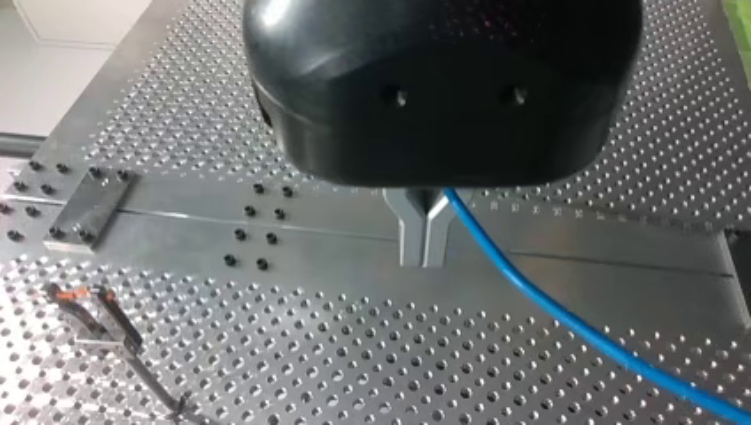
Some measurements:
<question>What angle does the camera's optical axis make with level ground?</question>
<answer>50°</answer>
